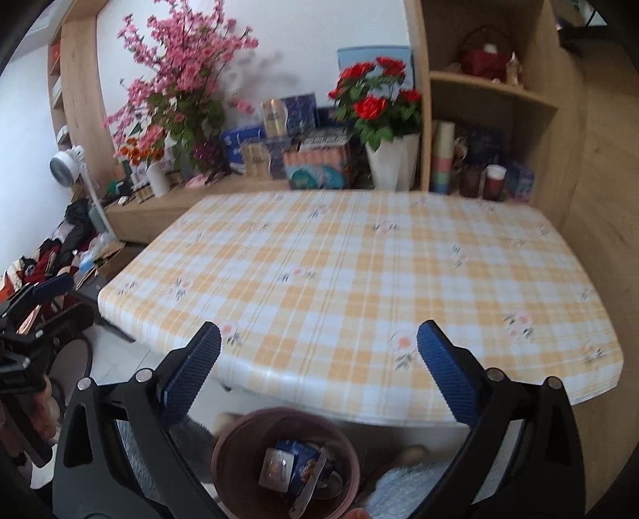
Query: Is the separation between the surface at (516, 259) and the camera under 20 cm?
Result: No
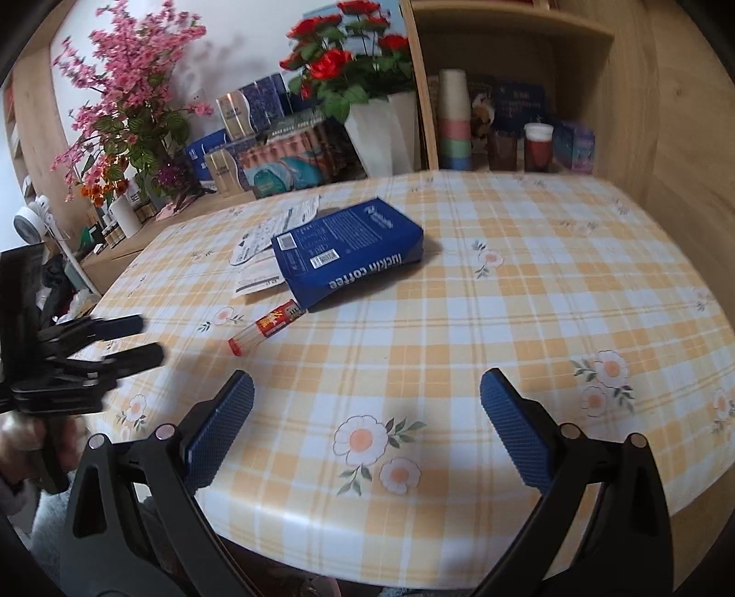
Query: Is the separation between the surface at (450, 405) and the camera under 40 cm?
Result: Yes
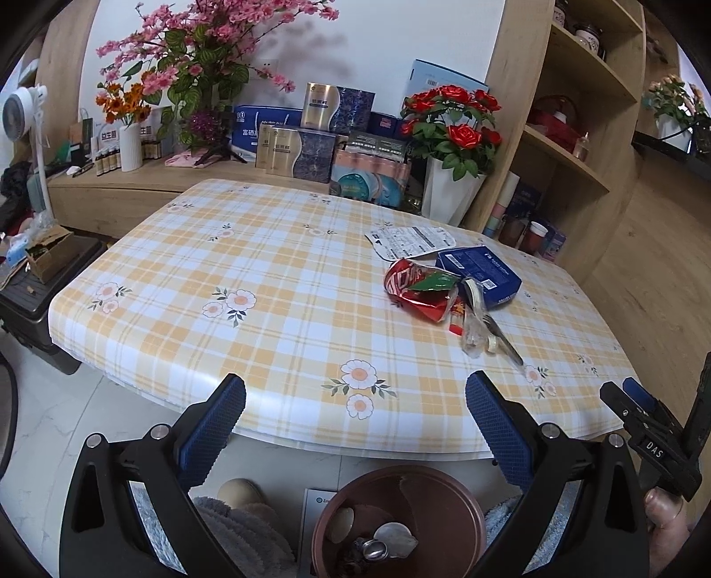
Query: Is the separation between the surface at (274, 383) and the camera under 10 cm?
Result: No
